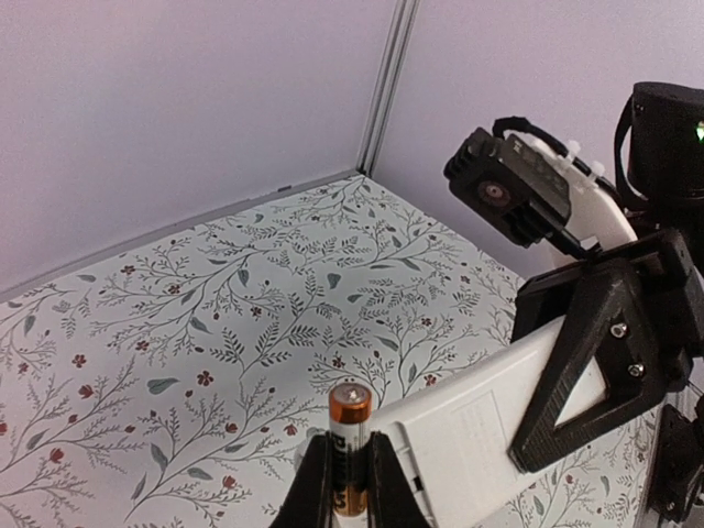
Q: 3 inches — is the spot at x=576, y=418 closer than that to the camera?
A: No
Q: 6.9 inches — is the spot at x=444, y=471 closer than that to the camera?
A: Yes
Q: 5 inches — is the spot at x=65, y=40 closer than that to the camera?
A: No
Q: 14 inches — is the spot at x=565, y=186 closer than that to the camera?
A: Yes
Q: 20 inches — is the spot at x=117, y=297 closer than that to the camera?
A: Yes
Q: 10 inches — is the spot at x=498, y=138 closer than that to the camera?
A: Yes
